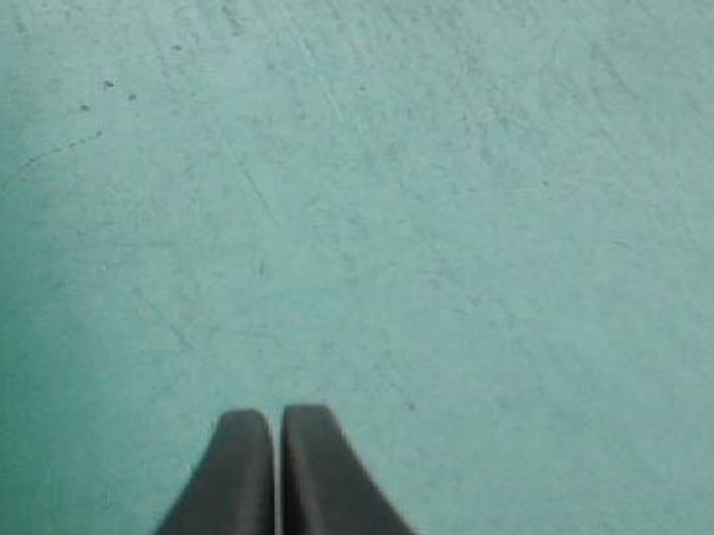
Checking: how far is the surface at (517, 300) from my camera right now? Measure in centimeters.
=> 29.2 centimeters.
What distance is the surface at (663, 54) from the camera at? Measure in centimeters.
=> 35.7 centimeters.
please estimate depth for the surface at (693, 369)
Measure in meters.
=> 0.286 meters.
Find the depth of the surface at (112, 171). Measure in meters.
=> 0.302 meters.
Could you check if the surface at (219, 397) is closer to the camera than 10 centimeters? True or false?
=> False.
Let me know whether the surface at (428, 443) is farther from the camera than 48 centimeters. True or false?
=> False.
